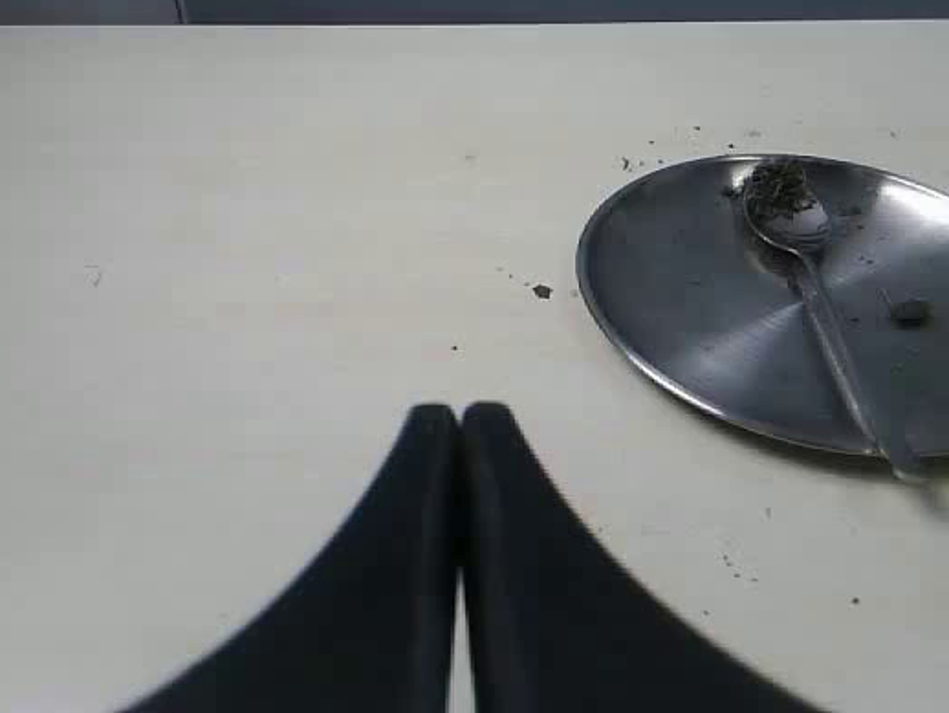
Can you confirm the spoon at pixel (818, 314) lies to the right of the end effector? True or false?
True.
How far must the jaws travel forward to reach the level of the plate at pixel (680, 294)? Report lengths in centimeters.
26.4 centimeters.
how far ahead of the gripper tips is the spoon at pixel (818, 314) along its axis
Report lengths in centimeters.
24.6 centimeters.
how far is the plate at pixel (680, 294) off the gripper centerline, left or right? Report lengths in centimeters.
Right by 10.1 centimeters.
